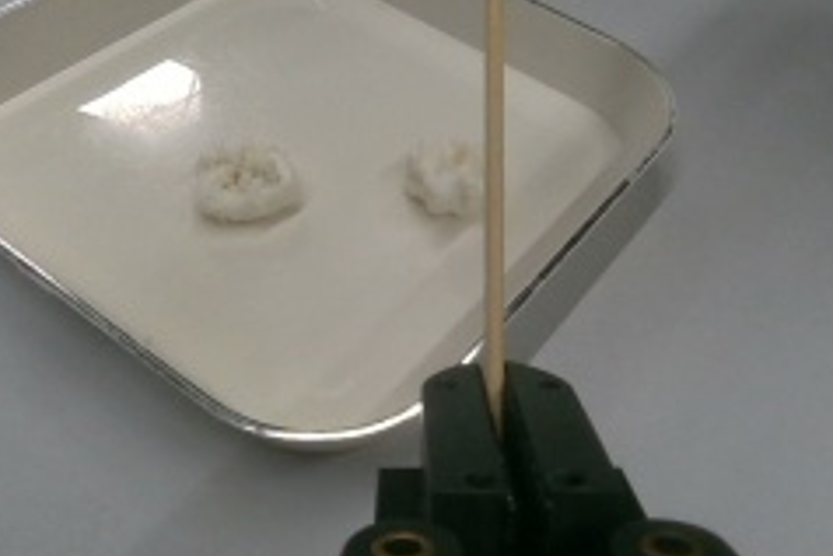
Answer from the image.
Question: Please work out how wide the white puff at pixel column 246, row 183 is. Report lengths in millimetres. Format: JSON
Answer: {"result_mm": 23}

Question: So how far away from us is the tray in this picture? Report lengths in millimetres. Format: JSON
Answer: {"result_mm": 193}

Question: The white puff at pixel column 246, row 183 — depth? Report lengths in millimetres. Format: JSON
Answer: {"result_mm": 172}

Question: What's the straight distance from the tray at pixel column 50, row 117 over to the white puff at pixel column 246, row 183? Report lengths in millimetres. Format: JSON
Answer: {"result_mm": 63}

